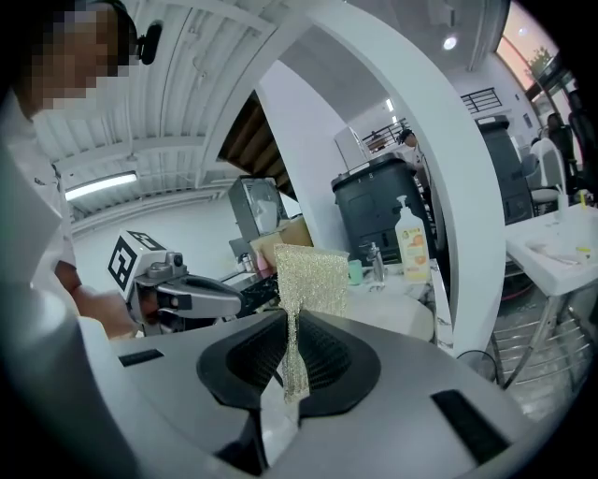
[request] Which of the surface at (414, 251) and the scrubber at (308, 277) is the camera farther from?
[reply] The surface at (414, 251).
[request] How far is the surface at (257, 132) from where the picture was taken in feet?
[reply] 5.8 ft.
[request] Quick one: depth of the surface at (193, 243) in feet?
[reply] 9.0 ft.
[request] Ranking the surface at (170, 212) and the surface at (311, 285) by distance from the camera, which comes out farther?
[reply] The surface at (170, 212).
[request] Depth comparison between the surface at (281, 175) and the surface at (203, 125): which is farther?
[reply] The surface at (281, 175).
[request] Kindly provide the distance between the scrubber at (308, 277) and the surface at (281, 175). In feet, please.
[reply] 9.0 ft.
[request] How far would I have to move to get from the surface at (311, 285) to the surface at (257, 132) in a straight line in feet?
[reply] 7.9 ft.
